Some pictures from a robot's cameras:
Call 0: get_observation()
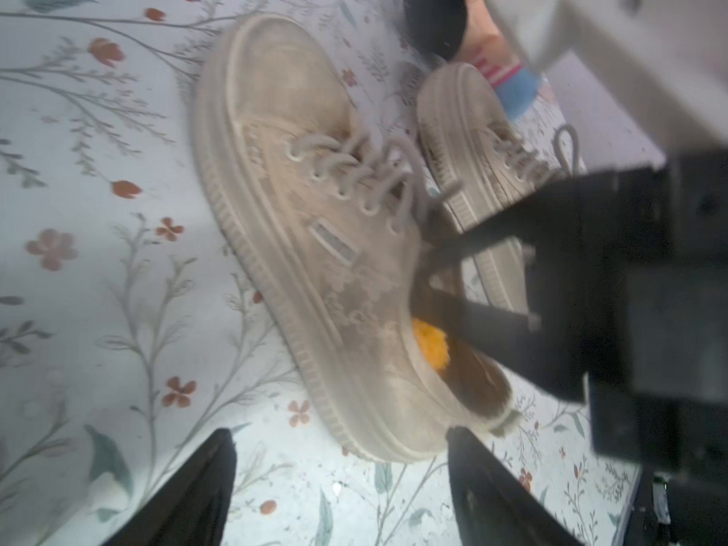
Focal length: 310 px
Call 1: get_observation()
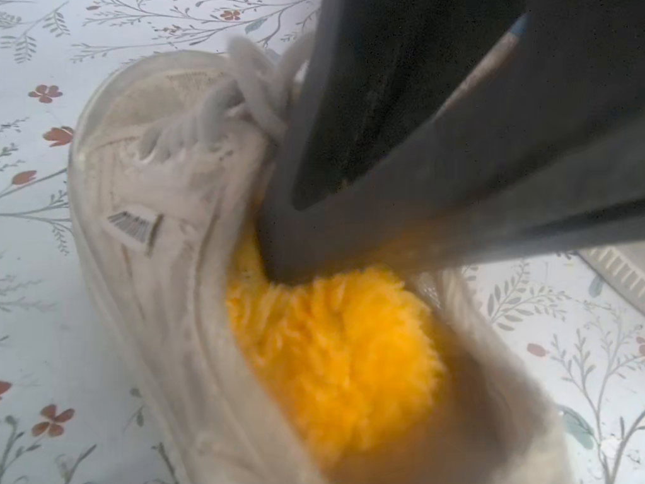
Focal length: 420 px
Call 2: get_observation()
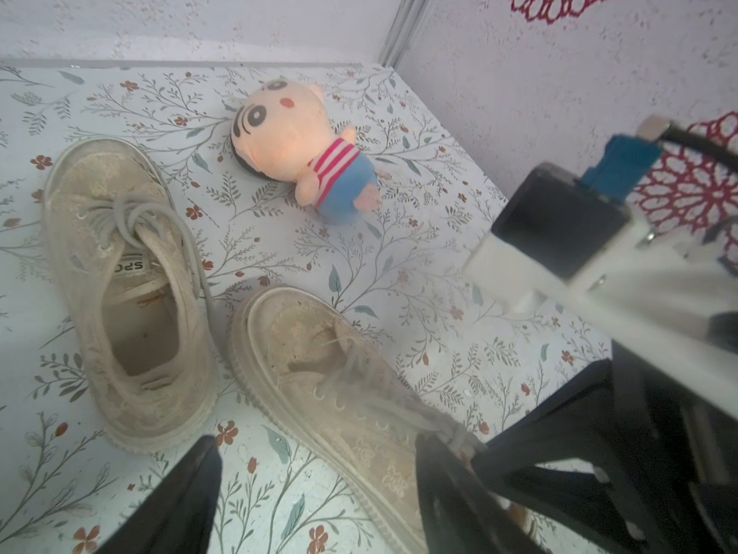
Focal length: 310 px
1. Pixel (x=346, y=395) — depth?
Depth: 215 mm.
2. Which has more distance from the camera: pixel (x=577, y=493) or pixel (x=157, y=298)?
It would be pixel (x=157, y=298).
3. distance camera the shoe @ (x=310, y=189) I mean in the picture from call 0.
Looks like 143 mm.
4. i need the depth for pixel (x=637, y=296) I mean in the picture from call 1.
Estimated at 184 mm.
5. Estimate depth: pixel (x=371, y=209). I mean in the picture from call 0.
Roughly 141 mm.
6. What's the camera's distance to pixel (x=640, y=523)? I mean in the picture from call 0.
Close to 324 mm.
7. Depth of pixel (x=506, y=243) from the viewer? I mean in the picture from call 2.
120 mm or so.
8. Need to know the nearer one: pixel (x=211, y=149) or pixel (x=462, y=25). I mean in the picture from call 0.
Pixel (x=211, y=149), by the look of it.
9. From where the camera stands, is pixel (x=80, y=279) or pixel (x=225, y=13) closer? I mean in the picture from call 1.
Pixel (x=80, y=279) sits closer.
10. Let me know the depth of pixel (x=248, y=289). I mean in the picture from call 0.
That's 159 mm.
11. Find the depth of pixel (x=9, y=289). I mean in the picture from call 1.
192 mm from the camera.
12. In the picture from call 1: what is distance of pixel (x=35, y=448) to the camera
It's about 152 mm away.
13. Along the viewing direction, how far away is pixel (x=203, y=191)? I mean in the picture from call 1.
I'd estimate 88 mm.
